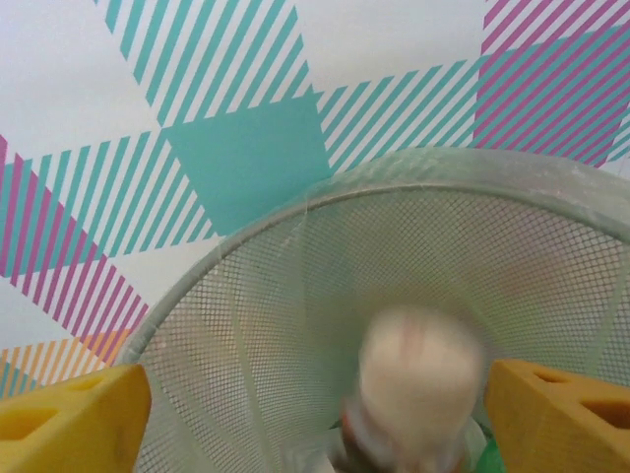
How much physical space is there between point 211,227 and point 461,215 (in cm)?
16.4

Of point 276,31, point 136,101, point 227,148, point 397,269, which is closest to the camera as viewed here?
point 276,31

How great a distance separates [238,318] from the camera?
0.234 m

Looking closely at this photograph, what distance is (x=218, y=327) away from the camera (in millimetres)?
223

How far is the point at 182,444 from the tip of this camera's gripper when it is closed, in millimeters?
151

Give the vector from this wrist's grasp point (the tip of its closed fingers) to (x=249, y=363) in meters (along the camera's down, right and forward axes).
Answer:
(0.046, -0.041, 0.156)

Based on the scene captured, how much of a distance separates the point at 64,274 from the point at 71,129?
0.133 m

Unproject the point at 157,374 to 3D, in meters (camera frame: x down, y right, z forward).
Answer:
(0.067, -0.075, 0.188)

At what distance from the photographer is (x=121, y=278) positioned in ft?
0.988

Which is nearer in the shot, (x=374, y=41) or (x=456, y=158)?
(x=374, y=41)

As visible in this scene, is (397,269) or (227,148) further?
(397,269)

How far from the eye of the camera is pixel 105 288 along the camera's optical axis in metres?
0.309

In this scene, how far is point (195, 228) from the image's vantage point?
0.269 meters

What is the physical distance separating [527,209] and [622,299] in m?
0.061

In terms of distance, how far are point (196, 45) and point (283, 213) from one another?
99 mm

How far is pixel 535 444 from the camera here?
0.245 ft

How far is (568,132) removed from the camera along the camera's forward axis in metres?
0.232

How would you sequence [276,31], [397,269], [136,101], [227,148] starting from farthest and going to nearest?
[397,269] → [227,148] → [136,101] → [276,31]

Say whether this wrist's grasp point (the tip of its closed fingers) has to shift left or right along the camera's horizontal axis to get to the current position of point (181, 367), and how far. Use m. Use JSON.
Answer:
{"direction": "left", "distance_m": 0.069}

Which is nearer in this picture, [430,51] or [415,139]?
[430,51]

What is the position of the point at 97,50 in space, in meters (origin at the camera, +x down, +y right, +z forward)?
(-0.090, -0.103, 0.185)

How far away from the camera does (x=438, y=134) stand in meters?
0.229

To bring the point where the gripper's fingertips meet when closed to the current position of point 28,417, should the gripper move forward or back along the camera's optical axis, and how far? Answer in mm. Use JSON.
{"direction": "back", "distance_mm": 22}

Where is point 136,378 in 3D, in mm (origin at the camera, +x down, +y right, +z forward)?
(32, -40, 88)

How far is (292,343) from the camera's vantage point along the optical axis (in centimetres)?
27.6

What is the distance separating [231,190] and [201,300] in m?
0.074

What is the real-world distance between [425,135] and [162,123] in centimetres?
15.1
